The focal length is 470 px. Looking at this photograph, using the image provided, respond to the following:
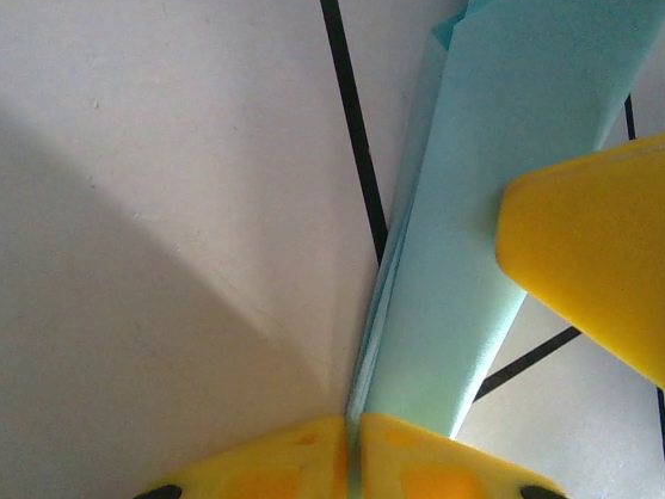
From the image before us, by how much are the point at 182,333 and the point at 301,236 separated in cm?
2.7

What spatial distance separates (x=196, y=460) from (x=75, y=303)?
1.29 inches

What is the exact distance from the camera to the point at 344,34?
92 millimetres

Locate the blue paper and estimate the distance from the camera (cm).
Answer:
(462, 273), 9.4 cm

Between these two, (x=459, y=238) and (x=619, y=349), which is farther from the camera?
(x=459, y=238)

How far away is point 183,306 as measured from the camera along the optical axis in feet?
0.26

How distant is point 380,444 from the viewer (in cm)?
7.5

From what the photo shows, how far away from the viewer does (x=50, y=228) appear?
68 mm

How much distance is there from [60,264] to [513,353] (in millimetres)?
103

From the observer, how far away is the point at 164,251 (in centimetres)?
7.6

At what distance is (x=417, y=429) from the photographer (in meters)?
0.08

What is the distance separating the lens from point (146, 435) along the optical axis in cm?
7.5

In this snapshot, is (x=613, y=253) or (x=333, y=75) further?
(x=333, y=75)

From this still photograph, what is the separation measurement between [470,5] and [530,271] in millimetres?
62

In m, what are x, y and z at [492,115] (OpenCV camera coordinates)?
(0.032, -0.027, 0.094)

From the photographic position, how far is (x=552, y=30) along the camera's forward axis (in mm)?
96

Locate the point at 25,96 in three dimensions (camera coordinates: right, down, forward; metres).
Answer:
(-0.043, -0.021, 0.067)

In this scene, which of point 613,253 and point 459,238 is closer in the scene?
point 613,253
